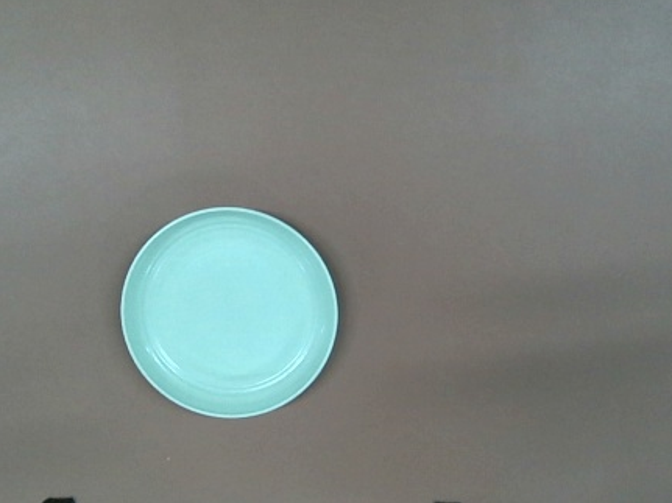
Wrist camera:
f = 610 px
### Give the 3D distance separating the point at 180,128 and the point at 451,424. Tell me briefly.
Straight line: 386 mm.

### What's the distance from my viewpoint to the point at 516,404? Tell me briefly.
Somewhere near 598 mm.

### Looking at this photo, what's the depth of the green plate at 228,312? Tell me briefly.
567 mm.

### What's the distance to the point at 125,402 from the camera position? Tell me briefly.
Depth: 578 mm.

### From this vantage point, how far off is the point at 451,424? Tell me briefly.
The depth is 597 mm.

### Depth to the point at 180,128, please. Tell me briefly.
Roughly 549 mm from the viewpoint.

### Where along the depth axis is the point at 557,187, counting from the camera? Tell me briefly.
About 575 mm from the camera.

